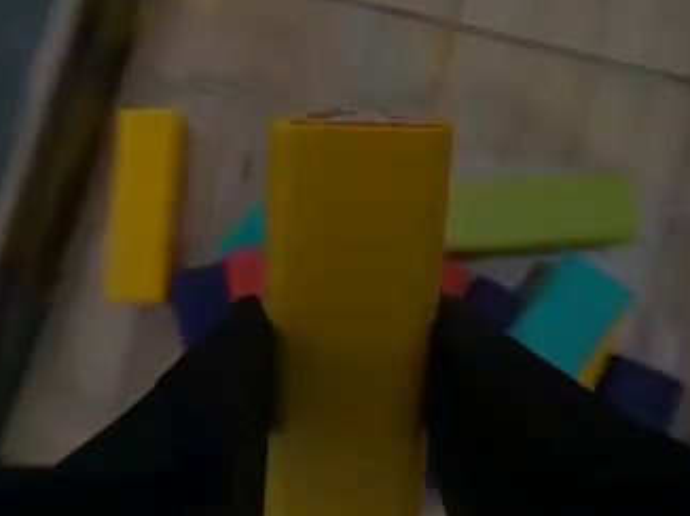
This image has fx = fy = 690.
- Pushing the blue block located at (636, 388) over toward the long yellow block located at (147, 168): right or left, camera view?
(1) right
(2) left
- 2
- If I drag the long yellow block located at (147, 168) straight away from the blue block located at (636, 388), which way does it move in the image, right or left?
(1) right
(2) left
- 2
